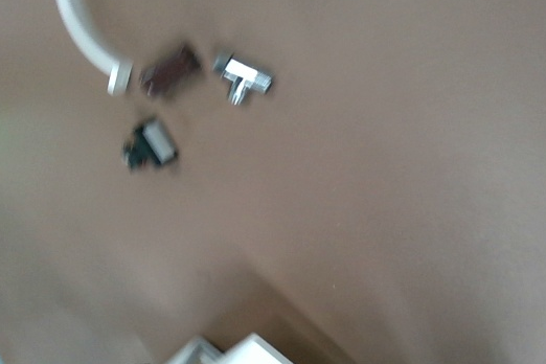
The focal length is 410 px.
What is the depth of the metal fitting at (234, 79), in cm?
40.2
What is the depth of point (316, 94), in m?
0.40
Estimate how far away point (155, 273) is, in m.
0.56
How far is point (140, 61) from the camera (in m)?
0.43
